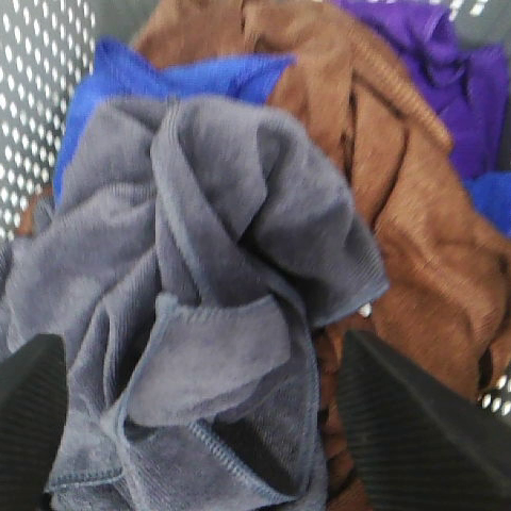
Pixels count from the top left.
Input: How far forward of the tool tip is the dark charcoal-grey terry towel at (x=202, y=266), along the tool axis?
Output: 99mm.
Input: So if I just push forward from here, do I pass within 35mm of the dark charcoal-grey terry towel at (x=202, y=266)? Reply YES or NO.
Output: YES.
